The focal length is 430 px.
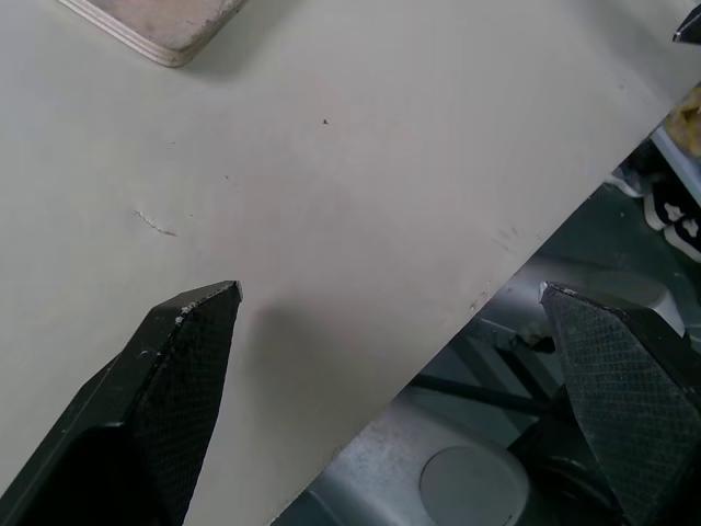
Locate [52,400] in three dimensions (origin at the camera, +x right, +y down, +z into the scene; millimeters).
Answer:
(-62, 28, 88)

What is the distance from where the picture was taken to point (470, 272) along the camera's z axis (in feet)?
0.45

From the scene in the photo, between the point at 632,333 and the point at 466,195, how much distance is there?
0.09 metres

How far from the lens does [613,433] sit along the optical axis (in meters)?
0.07

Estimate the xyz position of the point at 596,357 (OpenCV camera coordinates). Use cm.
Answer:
(4.5, 1.7, 7.8)

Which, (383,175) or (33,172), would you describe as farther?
(383,175)

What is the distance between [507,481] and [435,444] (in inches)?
2.02

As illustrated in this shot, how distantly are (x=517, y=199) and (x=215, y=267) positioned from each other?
4.27 inches

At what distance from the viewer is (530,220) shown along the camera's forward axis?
15.6 cm

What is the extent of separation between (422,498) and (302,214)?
0.21 m

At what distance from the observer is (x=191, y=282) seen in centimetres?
10.7

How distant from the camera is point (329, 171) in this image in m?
0.13

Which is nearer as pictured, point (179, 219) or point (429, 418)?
point (179, 219)

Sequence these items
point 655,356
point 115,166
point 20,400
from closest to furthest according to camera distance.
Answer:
point 655,356
point 20,400
point 115,166

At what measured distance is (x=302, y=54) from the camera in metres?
0.14

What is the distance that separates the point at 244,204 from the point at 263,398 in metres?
0.05

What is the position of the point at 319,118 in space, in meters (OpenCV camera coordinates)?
(-0.010, -0.046, 0.136)

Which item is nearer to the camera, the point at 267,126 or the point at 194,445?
the point at 194,445

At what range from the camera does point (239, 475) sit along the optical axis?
94 mm

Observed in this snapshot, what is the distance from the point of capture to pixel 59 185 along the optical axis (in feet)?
0.33

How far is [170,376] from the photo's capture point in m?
0.07

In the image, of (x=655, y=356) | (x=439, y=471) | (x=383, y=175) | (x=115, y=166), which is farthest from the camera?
(x=439, y=471)
